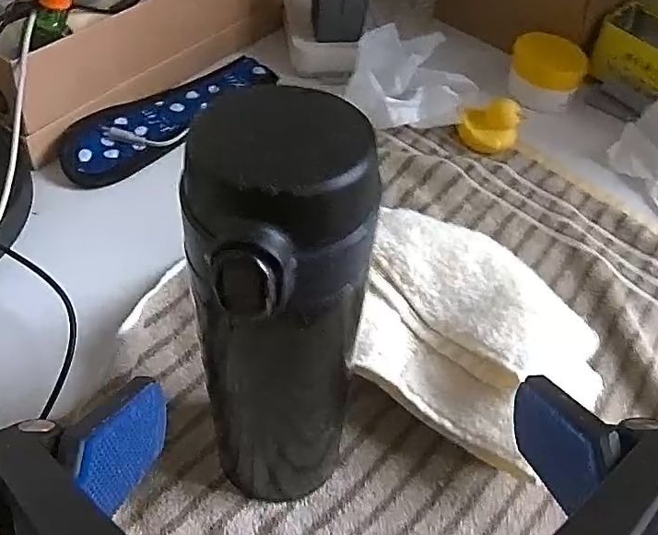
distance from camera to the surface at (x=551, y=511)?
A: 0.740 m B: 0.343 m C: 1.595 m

B

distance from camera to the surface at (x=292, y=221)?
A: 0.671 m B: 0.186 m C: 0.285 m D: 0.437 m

B

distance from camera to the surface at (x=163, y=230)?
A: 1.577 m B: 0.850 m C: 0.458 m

C

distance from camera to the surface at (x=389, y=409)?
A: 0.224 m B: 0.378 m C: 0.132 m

B

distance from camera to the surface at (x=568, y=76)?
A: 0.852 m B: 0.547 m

B

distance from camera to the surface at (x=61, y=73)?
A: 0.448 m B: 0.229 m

A

